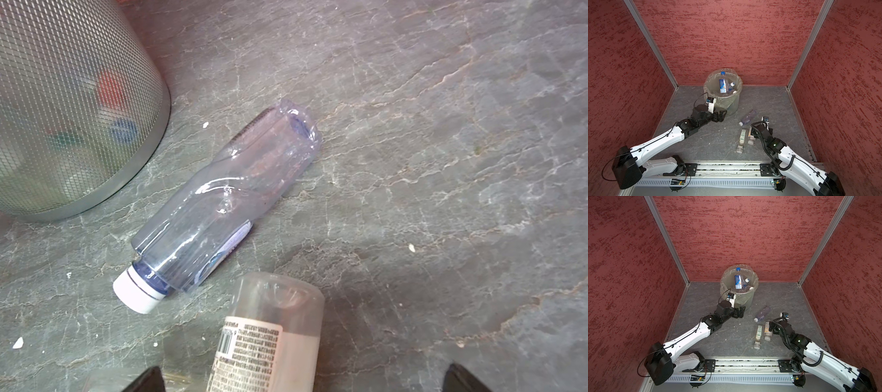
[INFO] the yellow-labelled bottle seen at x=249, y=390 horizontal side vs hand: Left
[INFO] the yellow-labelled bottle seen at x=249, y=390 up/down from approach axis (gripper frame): Down by 4.4 cm
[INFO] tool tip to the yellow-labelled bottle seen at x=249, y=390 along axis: 2.7 cm
